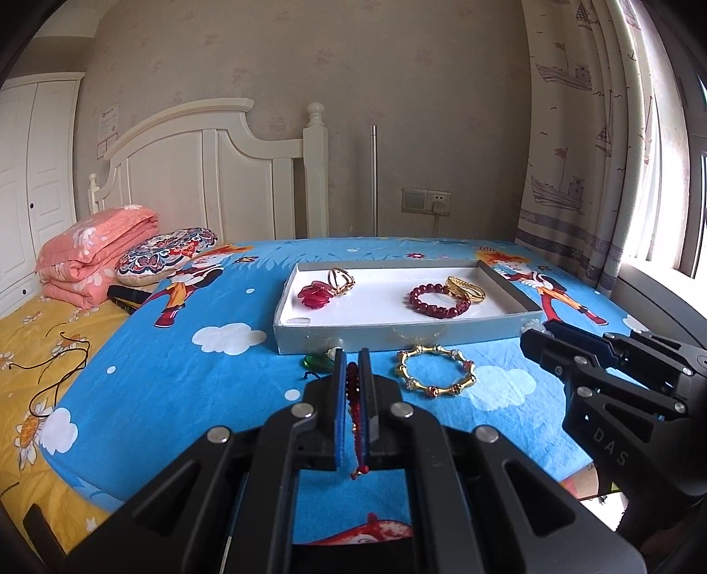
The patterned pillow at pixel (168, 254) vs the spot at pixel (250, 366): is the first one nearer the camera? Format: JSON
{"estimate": false}
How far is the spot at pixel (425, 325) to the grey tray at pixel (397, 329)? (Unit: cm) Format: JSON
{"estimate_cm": 2.6}
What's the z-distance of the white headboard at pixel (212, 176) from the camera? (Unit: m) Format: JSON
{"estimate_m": 0.915}
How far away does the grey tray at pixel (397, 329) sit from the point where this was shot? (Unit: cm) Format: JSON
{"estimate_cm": 24.5}
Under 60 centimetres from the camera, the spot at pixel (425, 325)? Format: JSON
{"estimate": true}
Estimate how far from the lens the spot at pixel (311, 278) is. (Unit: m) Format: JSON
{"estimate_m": 0.387}
